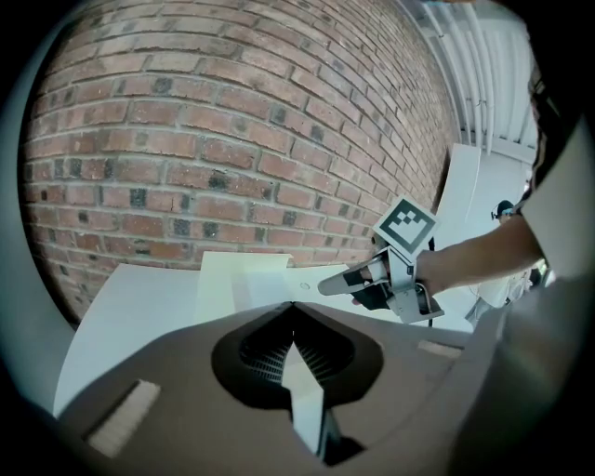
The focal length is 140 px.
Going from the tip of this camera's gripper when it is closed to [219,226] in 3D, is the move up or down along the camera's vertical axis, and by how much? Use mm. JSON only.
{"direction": "up", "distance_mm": 76}

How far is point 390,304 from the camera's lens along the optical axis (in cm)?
16.3

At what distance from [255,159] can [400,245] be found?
1.017 ft

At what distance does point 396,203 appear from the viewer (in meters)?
0.154

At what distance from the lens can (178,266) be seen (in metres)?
0.292

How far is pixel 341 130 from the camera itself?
1.094 ft

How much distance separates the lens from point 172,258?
0.278 m

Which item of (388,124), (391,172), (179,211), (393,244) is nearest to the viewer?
(393,244)

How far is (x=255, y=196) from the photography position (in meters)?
0.316

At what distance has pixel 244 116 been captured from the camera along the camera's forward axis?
229 mm

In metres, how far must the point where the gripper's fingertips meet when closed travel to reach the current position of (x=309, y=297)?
0.270

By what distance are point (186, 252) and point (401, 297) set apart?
0.429 meters

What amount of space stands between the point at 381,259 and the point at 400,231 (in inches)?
1.68

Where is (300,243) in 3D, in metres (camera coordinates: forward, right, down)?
(0.438, 0.017, 0.023)

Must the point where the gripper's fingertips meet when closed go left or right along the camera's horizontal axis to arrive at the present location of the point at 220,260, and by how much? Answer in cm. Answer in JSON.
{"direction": "left", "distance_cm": 18.5}

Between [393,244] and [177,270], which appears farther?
[177,270]

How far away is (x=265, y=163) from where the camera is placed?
29.3 centimetres

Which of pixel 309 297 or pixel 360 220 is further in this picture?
pixel 360 220

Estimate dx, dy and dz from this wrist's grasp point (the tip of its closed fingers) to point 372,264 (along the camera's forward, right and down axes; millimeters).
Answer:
(62, 95, -15)

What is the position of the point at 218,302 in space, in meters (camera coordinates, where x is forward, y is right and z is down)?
(0.205, -0.130, 0.113)

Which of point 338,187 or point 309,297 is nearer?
point 309,297

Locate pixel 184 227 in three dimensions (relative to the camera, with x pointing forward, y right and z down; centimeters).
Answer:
(26.9, -25.0, -1.9)

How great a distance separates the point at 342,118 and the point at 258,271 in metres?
0.503

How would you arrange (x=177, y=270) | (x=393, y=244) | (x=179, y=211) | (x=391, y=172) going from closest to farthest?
(x=393, y=244) → (x=179, y=211) → (x=177, y=270) → (x=391, y=172)

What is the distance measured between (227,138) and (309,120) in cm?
20.0

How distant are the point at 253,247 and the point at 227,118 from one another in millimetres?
311

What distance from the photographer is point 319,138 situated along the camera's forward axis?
0.318m
